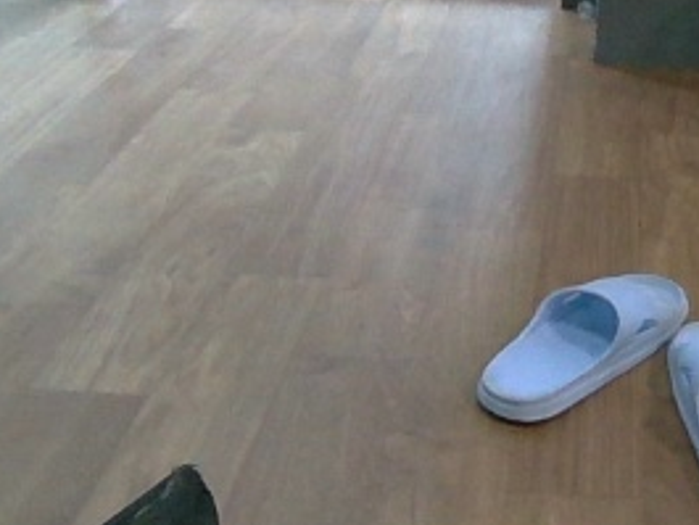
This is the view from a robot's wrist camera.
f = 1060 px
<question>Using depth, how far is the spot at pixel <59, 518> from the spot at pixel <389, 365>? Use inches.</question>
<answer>12 inches.</answer>
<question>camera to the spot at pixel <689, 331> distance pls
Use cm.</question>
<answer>91 centimetres.</answer>
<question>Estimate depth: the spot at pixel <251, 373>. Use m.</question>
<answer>0.95 metres.</answer>
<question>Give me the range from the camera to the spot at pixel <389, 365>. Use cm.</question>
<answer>94 centimetres.</answer>
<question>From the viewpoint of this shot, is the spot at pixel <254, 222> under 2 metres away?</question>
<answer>Yes.</answer>
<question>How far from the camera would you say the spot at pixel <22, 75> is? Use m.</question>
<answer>1.65 metres.</answer>
